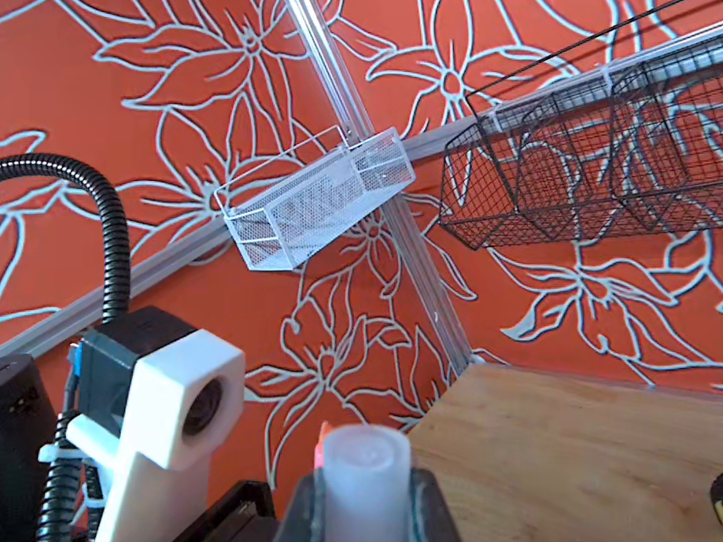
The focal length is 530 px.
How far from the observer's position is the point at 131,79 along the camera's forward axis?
717 millimetres

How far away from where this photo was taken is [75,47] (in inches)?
26.65

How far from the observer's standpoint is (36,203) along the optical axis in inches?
25.84

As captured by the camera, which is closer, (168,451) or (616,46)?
(168,451)

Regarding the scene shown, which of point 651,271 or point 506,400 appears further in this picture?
point 506,400

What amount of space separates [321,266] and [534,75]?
43.8 centimetres

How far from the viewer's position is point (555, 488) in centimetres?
66.9

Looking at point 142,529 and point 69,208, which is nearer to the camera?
point 142,529

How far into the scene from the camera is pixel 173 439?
0.166 metres

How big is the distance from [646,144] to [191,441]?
579mm

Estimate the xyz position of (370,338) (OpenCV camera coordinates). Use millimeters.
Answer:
(15, 103, 938)

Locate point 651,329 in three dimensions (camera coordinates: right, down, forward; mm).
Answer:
(384, 68, 713)

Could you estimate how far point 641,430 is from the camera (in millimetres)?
678

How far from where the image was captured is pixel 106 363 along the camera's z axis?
0.572ft

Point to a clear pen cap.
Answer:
(365,525)

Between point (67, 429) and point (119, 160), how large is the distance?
597mm

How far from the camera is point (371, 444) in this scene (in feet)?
0.306

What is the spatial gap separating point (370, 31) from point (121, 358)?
73.7 centimetres
